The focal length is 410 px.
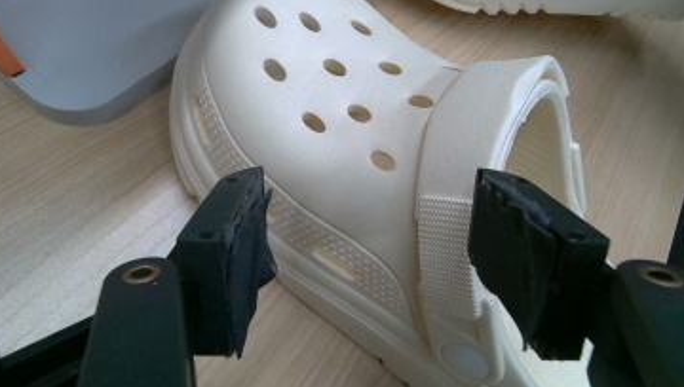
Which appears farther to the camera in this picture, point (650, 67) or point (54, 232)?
point (650, 67)

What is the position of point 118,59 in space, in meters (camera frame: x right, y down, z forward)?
(-0.100, -0.060, 0.180)

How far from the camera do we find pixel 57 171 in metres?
0.16

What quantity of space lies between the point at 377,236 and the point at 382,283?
1.8 centimetres

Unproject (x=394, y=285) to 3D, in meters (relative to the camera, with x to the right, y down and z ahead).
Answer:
(0.017, 0.031, 0.139)

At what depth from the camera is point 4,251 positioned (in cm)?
14.6

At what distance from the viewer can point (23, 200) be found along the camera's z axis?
15.5 centimetres

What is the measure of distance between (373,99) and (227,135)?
0.05 meters

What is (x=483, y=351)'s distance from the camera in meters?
0.13

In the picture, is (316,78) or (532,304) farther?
(316,78)

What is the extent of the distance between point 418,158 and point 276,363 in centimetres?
10.0

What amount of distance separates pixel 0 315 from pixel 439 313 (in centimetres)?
15.0

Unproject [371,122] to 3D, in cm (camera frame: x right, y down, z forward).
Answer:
(1.0, -2.4, 14.0)

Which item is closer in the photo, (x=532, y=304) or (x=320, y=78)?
(x=532, y=304)

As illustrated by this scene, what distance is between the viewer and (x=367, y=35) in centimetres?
16.1

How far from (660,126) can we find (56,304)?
0.42 metres

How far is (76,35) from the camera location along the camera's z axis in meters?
0.18

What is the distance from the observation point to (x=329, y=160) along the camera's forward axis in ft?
0.45

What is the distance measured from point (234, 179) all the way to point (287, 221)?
0.157 ft

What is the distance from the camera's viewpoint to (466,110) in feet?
0.43

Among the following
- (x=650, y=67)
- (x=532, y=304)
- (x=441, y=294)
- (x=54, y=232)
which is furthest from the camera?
(x=650, y=67)

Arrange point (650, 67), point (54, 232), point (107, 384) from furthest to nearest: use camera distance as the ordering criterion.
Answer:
point (650, 67) > point (54, 232) > point (107, 384)

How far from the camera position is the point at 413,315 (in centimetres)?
14.2
